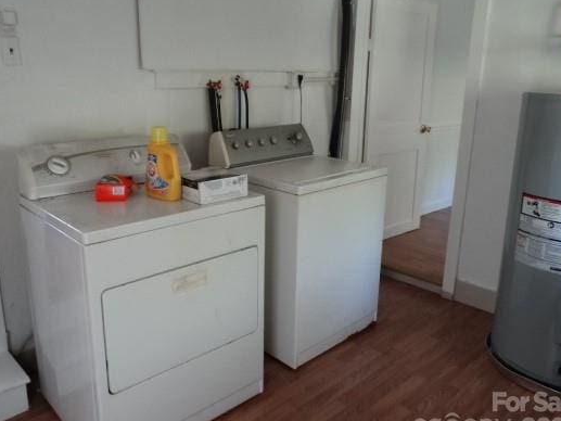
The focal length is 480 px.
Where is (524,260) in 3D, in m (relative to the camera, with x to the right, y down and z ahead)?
(1.06, 0.22, 2.16)

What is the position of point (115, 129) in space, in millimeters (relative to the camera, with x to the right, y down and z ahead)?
(-779, -382, 2219)

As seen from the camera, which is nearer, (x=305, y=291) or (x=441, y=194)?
(x=305, y=291)

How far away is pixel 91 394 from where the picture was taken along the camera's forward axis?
1.59 m

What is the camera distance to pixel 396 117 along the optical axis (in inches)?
143

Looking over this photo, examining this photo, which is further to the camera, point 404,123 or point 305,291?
point 404,123

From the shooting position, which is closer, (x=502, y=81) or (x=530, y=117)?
(x=530, y=117)

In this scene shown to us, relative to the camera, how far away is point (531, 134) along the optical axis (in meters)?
2.07

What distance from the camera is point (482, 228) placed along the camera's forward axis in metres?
2.84

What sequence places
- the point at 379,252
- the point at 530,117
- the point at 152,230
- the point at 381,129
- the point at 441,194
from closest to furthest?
the point at 152,230, the point at 530,117, the point at 379,252, the point at 381,129, the point at 441,194

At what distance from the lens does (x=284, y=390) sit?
2169mm

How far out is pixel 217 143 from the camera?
2.40 meters

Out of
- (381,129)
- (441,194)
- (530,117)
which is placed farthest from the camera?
(441,194)

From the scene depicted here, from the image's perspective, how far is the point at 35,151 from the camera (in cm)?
180

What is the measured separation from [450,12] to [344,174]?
8.56 ft

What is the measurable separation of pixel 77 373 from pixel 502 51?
2.53 meters

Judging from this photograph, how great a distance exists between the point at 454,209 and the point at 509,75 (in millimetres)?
801

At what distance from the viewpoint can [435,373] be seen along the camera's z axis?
7.59ft

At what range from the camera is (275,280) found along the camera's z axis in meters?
2.25

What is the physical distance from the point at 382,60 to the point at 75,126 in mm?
2162

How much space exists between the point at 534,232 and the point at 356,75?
1.62 m

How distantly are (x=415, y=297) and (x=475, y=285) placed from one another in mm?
366

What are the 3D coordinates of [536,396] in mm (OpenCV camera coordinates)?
(1108, 805, 2166)
